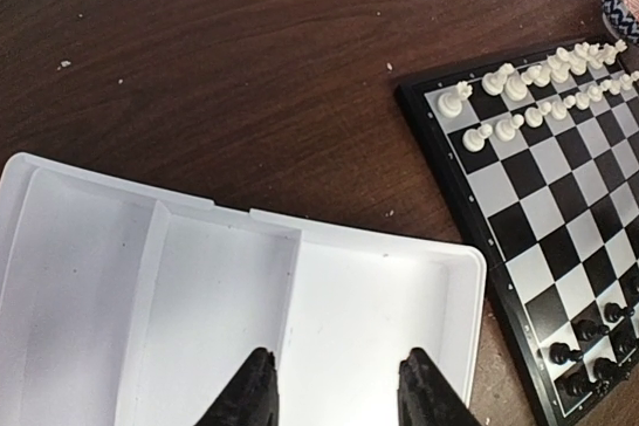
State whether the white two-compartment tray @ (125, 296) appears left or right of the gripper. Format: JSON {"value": "left"}
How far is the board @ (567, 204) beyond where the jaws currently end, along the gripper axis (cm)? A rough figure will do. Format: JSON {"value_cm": 16}
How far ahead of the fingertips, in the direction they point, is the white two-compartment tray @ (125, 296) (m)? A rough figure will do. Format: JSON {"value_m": 0.09}
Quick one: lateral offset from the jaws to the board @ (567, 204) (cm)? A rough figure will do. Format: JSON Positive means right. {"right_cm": 17}
